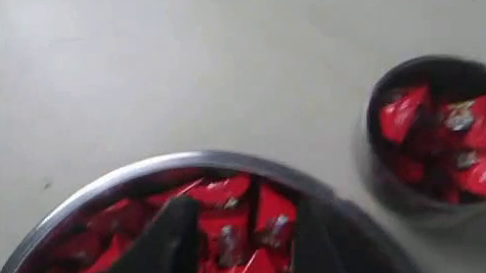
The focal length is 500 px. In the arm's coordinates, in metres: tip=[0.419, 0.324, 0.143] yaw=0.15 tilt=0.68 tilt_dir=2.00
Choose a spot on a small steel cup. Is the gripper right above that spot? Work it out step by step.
Small steel cup: pixel (456, 77)
Going straight down, the gripper lands at: (305, 241)
Offset right in the image ≈ 0.072 m
Offset up in the image ≈ 0.069 m
Image right, in the arm's axes = (cos(yaw), sin(yaw)) = (cos(0.15), sin(0.15)) = (0.989, 0.149)
Image up, in the arm's axes = (-sin(yaw), cos(yaw)) = (-0.149, 0.989)
Move = offset right * image right + offset up * image up = 0.072 * (0.989, 0.149) + 0.069 * (-0.149, 0.989) = (0.061, 0.079) m
New position = tip + move = (0.419, 0.324) + (0.061, 0.079) = (0.480, 0.403) m
Length of the move = sqrt(0.061^2 + 0.079^2) = 0.100 m
Lined up (within 0.02 m)? 0.100 >= 0.02, so no
